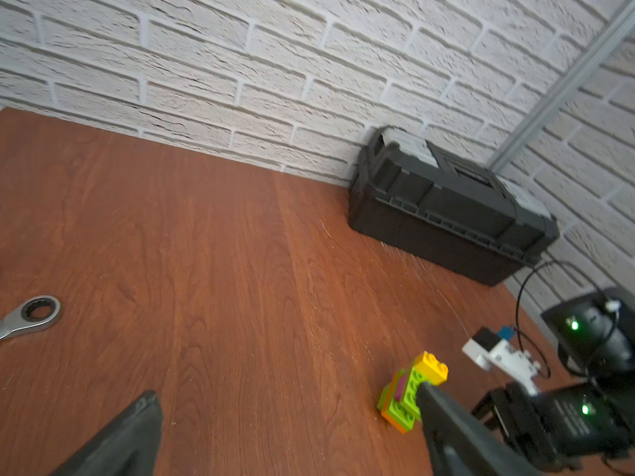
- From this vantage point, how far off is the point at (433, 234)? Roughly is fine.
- I'd estimate 0.60 m.
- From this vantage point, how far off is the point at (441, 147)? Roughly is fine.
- I'd estimate 0.76 m.
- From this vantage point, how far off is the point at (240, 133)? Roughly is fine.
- I'd estimate 0.62 m.
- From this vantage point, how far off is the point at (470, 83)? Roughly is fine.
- I'd estimate 0.66 m.
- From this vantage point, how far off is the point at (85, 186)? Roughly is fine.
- I'd estimate 0.40 m.
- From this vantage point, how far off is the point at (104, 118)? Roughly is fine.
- I'd estimate 0.52 m.
